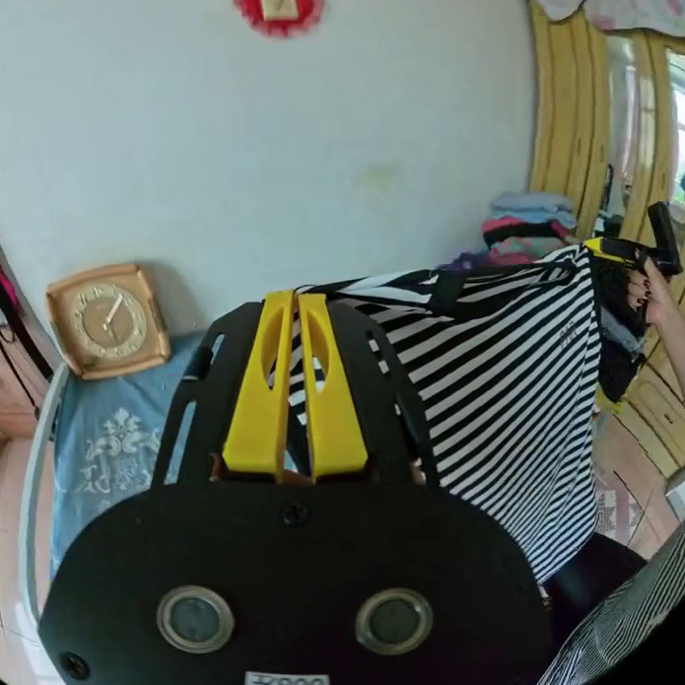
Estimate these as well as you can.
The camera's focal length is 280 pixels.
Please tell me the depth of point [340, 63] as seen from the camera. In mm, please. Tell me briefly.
The estimated depth of point [340, 63] from the camera is 771mm.
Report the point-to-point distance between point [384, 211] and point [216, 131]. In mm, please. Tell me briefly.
From point [384, 211] to point [216, 131] it is 932mm.
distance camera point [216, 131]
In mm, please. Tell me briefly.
Point [216, 131] has a depth from the camera of 756mm.
